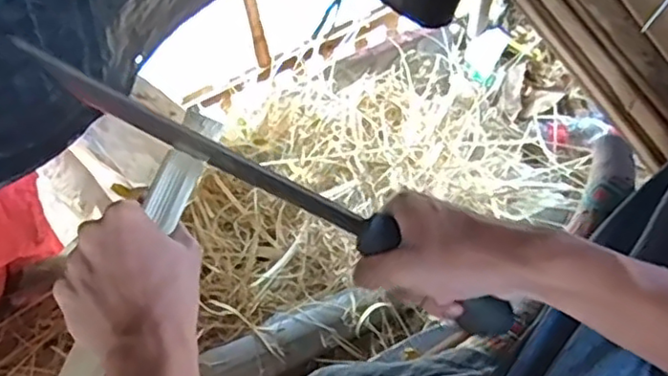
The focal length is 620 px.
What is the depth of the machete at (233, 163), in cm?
44.7
